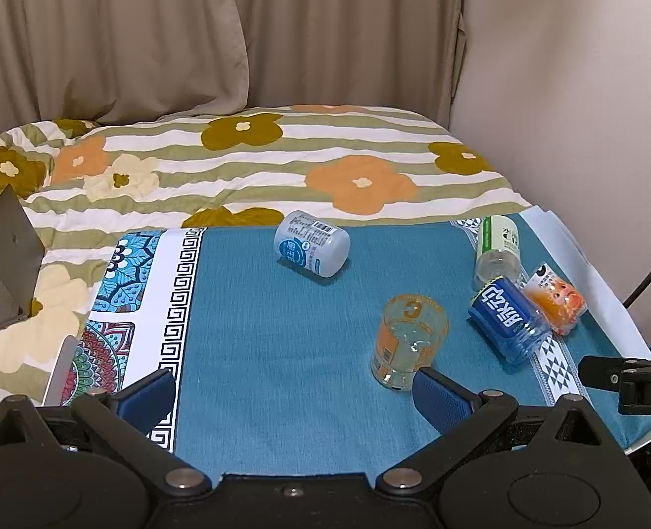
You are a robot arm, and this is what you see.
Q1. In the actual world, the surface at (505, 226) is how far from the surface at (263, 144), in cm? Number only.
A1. 80.3

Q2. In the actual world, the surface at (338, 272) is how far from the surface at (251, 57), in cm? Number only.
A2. 121.6

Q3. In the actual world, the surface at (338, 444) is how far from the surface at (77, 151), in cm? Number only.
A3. 127.6

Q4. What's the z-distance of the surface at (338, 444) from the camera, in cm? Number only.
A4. 30.2

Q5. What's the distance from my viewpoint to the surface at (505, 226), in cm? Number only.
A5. 45.8

